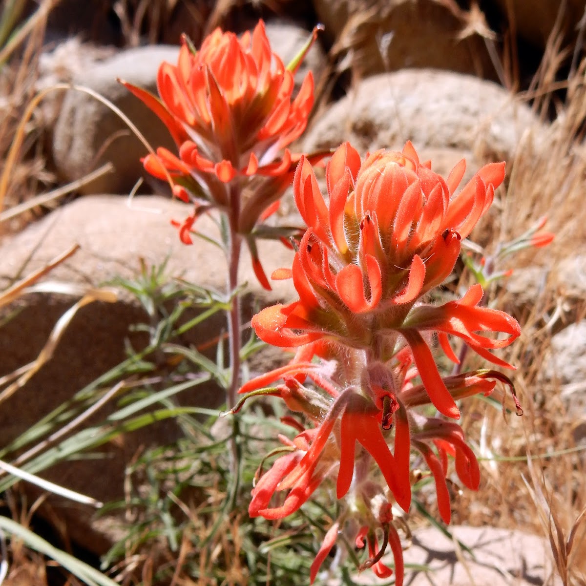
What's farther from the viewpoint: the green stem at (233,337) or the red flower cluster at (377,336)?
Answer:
The green stem.
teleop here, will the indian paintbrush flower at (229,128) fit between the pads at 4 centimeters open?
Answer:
No.
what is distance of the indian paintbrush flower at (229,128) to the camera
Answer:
Around 25.9 centimeters.
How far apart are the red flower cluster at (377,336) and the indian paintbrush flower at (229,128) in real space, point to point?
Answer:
Around 8.6 centimeters.
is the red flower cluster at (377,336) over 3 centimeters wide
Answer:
Yes.
